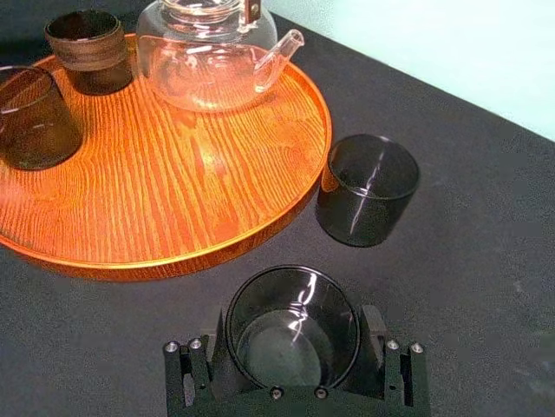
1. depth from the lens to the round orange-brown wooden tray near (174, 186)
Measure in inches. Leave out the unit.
11.3
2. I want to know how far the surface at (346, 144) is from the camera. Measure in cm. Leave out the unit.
25.9
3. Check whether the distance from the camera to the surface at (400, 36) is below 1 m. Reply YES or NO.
YES
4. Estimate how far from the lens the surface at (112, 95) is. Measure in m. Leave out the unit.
0.364
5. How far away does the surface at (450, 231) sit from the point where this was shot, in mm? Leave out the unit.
277
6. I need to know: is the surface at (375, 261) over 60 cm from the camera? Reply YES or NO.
NO
